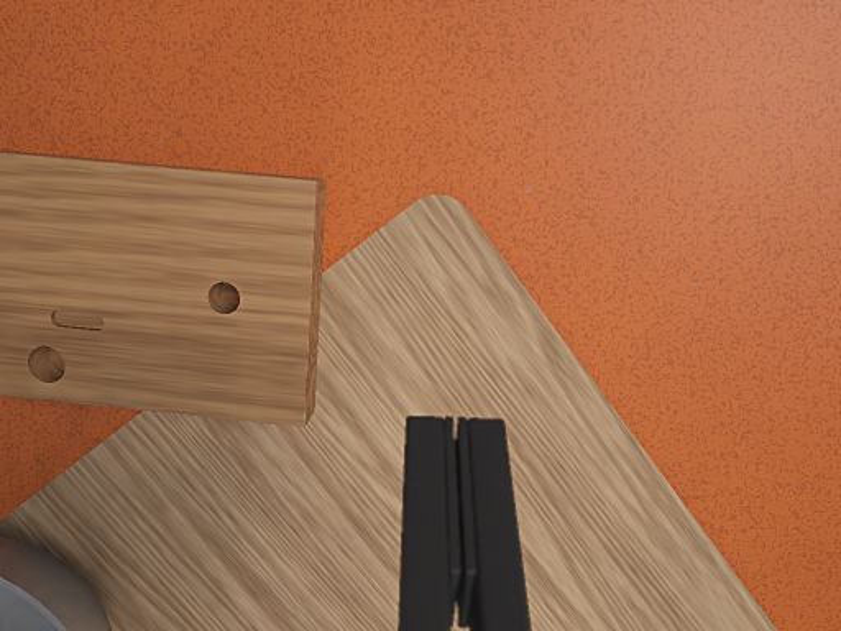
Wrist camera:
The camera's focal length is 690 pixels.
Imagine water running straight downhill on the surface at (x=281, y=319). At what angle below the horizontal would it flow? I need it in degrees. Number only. 0
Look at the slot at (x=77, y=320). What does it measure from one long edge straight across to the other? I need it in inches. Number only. 0.3
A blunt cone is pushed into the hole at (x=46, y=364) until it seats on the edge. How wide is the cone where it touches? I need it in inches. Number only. 0.7
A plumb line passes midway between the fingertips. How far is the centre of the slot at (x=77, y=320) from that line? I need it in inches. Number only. 6.8
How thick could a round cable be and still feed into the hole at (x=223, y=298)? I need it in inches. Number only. 0.6
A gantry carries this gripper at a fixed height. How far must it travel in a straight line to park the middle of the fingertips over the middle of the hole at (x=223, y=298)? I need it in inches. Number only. 4.1
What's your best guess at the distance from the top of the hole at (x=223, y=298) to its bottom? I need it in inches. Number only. 0.7
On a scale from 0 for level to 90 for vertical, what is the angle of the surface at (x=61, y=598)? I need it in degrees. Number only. 84
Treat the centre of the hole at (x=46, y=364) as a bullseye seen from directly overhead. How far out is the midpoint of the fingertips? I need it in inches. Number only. 7.5
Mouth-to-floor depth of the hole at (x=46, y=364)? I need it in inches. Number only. 0.7
